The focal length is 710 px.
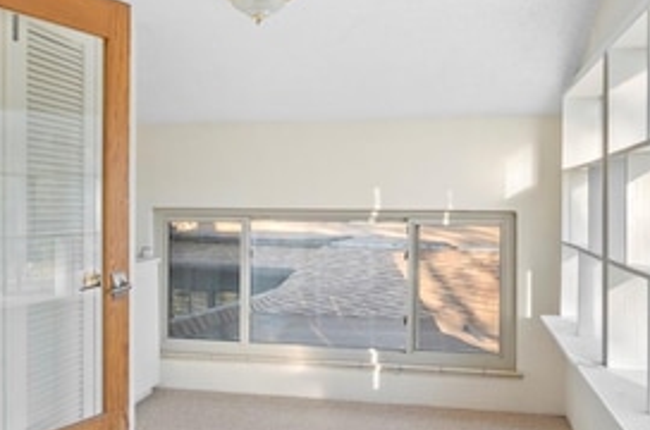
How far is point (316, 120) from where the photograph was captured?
4.39m

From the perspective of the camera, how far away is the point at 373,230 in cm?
451

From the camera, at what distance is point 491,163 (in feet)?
13.9

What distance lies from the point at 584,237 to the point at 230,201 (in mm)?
2151

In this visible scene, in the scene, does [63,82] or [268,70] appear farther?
[268,70]

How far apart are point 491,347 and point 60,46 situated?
10.0 feet

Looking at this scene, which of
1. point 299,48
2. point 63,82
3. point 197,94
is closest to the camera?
point 63,82

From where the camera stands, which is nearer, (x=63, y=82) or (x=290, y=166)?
(x=63, y=82)

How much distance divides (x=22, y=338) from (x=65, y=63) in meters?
0.96

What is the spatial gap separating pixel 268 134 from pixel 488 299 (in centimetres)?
170

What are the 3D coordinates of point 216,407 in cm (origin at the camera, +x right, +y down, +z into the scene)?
(-65, 114, 417)

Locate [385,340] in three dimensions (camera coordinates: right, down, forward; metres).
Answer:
(0.37, 0.79, 4.47)

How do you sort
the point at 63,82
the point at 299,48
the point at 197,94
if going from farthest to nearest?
the point at 197,94
the point at 299,48
the point at 63,82

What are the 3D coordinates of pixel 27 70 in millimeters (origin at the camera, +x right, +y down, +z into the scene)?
(-994, -483, 2302)

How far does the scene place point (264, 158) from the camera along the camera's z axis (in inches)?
177

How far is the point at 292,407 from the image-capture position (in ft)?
13.8

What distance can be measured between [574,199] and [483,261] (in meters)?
0.74

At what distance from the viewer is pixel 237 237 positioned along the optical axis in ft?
15.4

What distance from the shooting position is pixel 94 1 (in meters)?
2.53

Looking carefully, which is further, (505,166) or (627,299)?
(505,166)

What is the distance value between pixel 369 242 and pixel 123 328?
7.08ft

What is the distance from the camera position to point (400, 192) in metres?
4.36

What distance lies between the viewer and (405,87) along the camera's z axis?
3.82 meters
